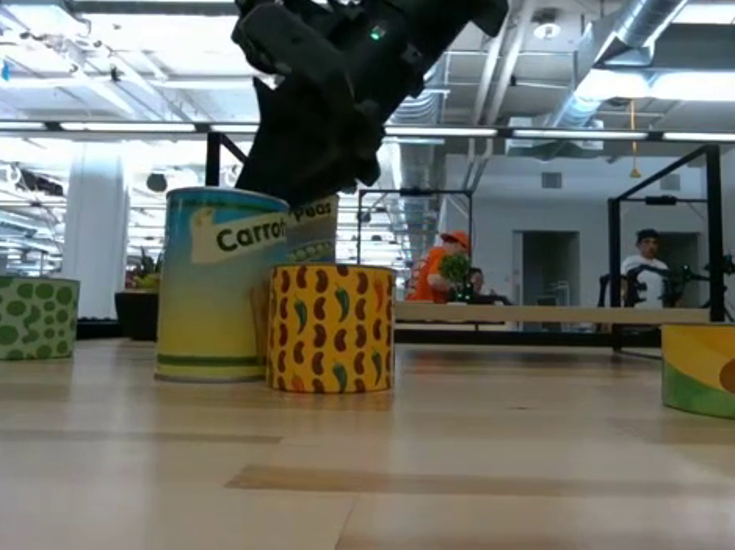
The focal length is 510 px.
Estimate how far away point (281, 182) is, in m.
0.293
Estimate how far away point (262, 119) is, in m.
0.288
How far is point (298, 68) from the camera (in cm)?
23.3
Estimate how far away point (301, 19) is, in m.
0.235
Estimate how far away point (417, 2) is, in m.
0.305
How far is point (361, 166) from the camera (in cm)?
41.4
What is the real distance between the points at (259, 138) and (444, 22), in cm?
13.4
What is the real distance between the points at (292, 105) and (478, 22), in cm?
15.4
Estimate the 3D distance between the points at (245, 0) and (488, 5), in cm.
14.7
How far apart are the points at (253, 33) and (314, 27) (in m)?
0.028
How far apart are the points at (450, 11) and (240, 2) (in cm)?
12.3
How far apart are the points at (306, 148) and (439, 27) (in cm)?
11.4
